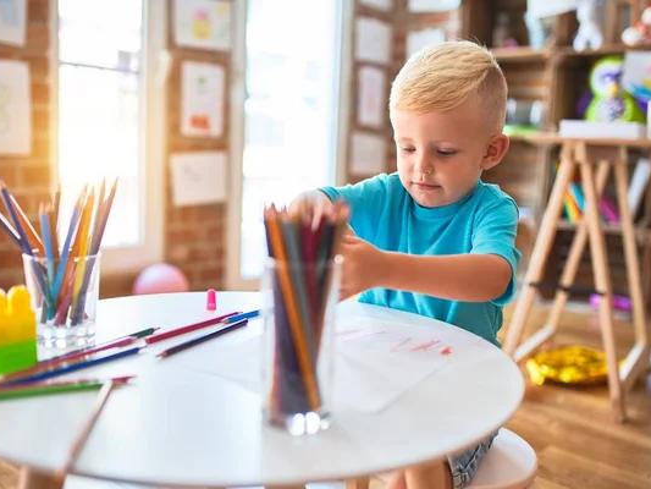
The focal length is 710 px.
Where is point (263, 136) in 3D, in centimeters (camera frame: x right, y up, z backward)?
(-27, 48, -311)

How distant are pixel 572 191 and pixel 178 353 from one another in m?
2.14

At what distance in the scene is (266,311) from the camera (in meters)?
0.60

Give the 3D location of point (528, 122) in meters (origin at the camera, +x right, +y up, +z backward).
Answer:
(1.00, 0.60, -3.51)

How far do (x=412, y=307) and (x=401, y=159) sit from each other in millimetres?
234

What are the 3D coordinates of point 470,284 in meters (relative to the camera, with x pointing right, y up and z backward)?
(0.18, -0.05, -0.90)

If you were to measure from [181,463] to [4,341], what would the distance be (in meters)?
0.28

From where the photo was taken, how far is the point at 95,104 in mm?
2447

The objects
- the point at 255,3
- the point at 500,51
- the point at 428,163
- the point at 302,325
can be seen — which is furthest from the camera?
the point at 500,51

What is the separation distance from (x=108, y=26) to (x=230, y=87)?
57cm

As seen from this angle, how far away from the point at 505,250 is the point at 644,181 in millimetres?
2577

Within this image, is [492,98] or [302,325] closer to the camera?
[302,325]

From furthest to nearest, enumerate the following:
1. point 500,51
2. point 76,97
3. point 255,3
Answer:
point 500,51
point 255,3
point 76,97

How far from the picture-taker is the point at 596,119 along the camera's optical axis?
3.27 metres

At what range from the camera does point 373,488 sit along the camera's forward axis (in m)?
1.60

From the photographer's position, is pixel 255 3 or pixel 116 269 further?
pixel 255 3

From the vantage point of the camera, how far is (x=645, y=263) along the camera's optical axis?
10.7ft

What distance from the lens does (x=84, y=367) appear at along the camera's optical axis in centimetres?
73

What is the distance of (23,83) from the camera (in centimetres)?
216

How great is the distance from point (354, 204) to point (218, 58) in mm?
1774

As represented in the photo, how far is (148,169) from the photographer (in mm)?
2597

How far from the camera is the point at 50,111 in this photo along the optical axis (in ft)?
7.42
